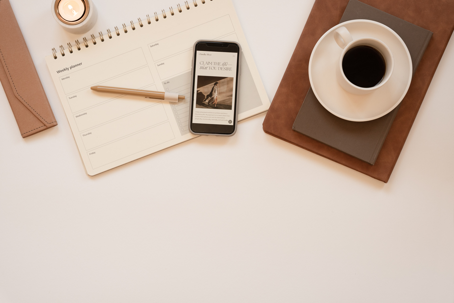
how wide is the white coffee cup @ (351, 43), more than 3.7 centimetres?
yes
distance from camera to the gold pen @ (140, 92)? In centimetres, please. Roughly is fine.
52 centimetres
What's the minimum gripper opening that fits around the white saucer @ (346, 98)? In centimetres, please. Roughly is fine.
15 centimetres
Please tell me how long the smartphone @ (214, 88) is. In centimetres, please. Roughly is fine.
15 centimetres
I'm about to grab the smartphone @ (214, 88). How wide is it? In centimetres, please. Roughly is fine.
7 centimetres
